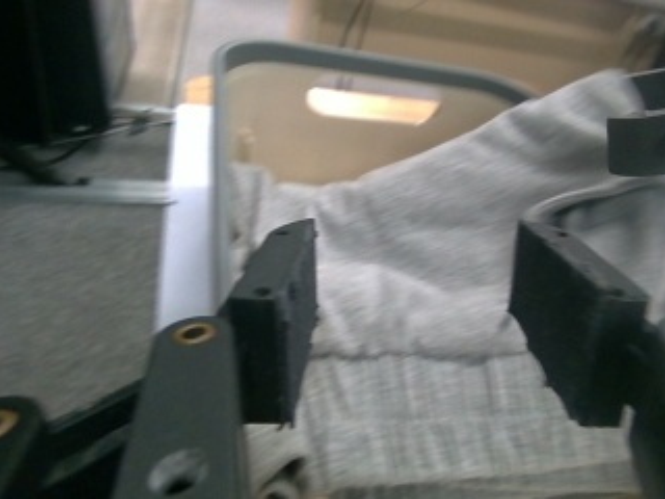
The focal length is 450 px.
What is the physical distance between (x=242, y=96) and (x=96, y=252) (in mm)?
1021

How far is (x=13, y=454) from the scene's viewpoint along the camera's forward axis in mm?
53

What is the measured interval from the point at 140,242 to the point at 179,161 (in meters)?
0.937

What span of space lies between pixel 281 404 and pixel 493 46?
178.6cm

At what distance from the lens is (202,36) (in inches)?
88.50

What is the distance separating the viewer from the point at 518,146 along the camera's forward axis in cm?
21.4

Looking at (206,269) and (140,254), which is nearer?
(206,269)

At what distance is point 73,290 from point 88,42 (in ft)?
2.190

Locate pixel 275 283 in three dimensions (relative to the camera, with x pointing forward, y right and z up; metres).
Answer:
(0.078, -0.010, -0.006)

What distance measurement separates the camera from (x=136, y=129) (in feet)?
5.098

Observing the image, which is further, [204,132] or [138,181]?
[138,181]

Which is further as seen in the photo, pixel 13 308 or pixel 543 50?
pixel 543 50

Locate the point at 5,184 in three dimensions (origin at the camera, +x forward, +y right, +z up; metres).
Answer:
(1.239, -0.852, 0.172)

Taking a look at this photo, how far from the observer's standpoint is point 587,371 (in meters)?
0.070

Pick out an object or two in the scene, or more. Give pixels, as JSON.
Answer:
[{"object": "garment", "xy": [418, 250]}]

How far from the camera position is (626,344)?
67mm

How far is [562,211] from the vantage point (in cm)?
20.0

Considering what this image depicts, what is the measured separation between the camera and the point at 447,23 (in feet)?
4.929
